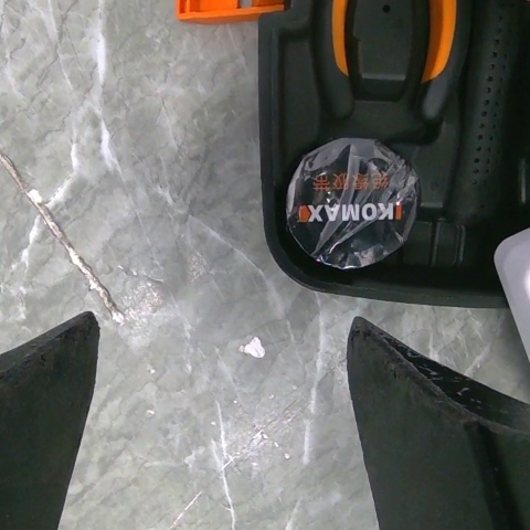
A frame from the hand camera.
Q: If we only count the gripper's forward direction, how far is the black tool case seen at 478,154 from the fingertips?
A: about 8 cm
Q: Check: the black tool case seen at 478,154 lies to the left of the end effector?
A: no
